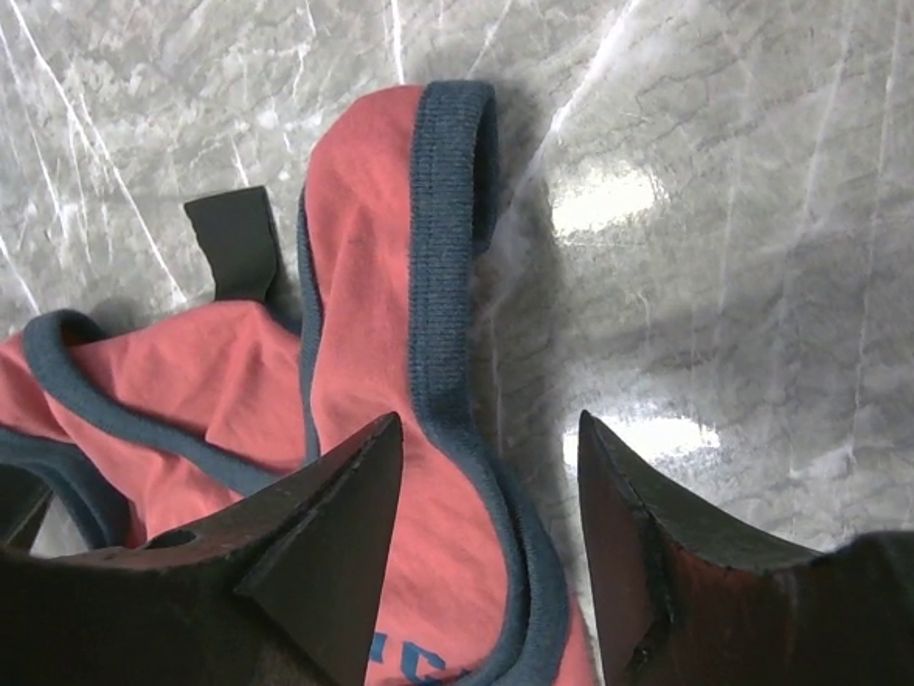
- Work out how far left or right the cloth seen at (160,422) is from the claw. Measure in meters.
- Around 0.140 meters left.
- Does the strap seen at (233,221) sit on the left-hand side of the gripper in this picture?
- Yes.
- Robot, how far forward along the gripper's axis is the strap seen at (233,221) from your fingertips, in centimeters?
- The strap seen at (233,221): 9.8 centimeters.
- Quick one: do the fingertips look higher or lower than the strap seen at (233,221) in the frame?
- In the frame, the fingertips appear lower than the strap seen at (233,221).
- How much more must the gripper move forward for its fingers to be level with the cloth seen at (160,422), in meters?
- 0.057 meters.
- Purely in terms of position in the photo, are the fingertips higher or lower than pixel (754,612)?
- The fingertips are higher in the photo.
